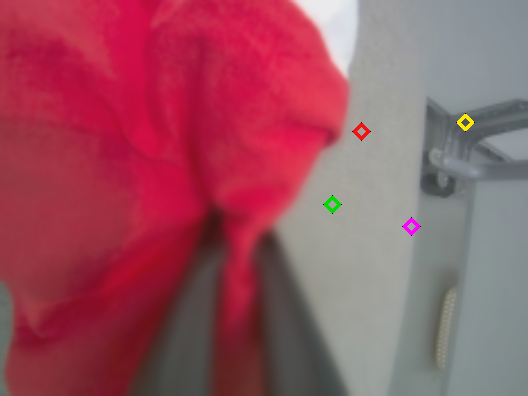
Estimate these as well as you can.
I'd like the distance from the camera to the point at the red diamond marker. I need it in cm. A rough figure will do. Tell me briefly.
18 cm.
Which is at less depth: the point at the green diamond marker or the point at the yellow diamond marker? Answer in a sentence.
It looks like the point at the green diamond marker is nearer.
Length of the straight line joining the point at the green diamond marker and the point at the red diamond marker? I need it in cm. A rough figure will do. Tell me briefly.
Close to 5 cm.
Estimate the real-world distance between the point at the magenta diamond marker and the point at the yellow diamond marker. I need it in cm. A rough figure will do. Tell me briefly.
roughly 71 cm
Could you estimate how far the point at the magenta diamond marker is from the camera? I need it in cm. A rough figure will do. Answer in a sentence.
It's about 22 cm away.
